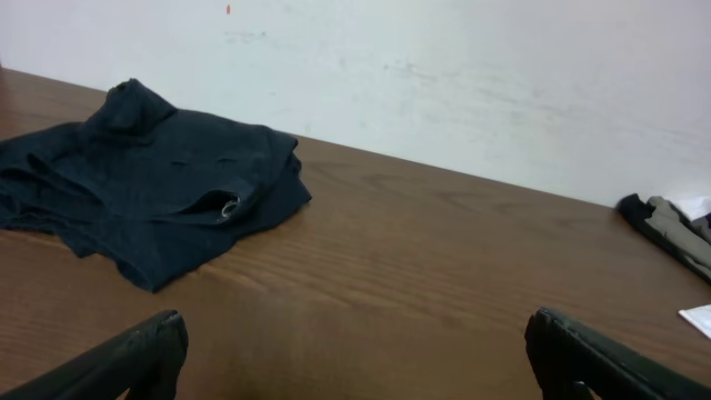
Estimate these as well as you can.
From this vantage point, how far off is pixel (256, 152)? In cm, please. 40.7
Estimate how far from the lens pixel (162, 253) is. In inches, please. 11.5
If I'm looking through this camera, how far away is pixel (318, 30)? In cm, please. 52.9
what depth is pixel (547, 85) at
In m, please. 0.556
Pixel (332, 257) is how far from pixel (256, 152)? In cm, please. 14.7
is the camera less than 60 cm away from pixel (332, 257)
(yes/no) Yes
